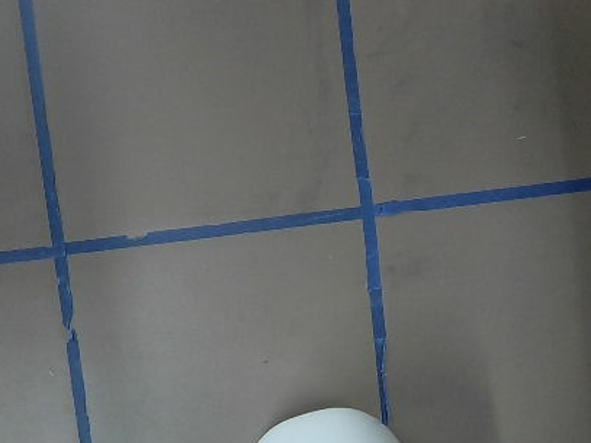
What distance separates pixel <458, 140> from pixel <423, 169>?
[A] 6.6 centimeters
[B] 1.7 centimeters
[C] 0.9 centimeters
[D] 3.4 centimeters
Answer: [D]
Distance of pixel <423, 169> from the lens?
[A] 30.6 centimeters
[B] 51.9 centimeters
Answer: [B]
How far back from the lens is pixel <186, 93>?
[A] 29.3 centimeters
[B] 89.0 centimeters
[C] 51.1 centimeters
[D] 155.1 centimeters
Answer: [C]
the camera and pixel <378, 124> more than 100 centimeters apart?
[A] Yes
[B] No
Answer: [B]
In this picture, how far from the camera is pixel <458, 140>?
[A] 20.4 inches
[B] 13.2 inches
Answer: [A]
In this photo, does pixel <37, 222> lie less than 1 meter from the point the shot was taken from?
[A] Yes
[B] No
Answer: [A]
